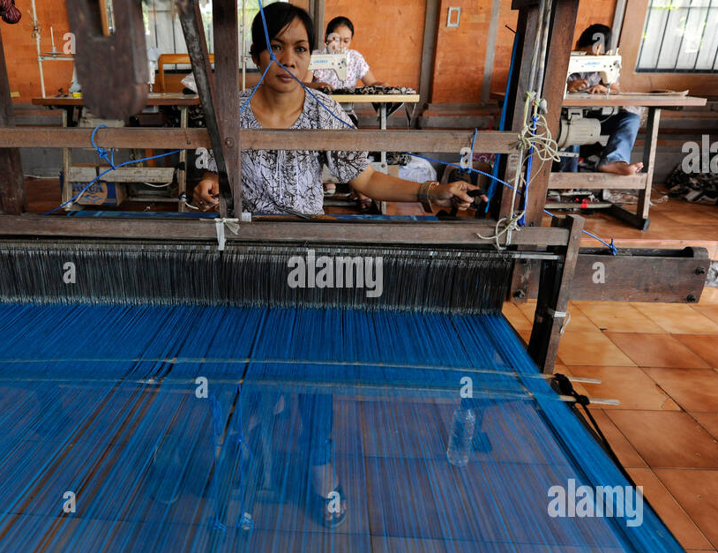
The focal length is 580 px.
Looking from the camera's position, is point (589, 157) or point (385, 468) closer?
point (385, 468)

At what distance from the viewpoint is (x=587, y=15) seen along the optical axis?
6354 mm

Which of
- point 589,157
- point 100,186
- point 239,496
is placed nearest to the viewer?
point 239,496

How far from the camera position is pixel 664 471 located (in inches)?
85.8

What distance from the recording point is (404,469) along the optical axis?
113cm

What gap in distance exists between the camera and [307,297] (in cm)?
167

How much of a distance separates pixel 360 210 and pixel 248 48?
3.00 meters

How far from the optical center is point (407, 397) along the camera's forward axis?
1344 mm

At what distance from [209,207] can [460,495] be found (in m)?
1.53

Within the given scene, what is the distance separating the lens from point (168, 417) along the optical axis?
48.4 inches

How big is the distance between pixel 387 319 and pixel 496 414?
459mm

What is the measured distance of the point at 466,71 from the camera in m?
6.41

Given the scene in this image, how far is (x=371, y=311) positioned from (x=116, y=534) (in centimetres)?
94

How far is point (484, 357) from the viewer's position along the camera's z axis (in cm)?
148

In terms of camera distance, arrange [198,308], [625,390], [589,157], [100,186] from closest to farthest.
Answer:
[198,308]
[625,390]
[100,186]
[589,157]

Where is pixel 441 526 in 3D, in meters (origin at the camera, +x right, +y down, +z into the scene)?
(0.15, 0.45, 1.01)

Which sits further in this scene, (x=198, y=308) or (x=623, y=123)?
(x=623, y=123)

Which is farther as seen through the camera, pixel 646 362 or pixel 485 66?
pixel 485 66

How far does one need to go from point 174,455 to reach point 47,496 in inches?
9.2

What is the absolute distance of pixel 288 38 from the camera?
2105 millimetres

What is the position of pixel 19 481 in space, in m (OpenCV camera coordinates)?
(-0.64, 0.38, 1.04)

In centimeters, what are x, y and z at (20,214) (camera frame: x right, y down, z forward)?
(-97, -17, 163)

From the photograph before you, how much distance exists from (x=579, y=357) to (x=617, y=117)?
309cm
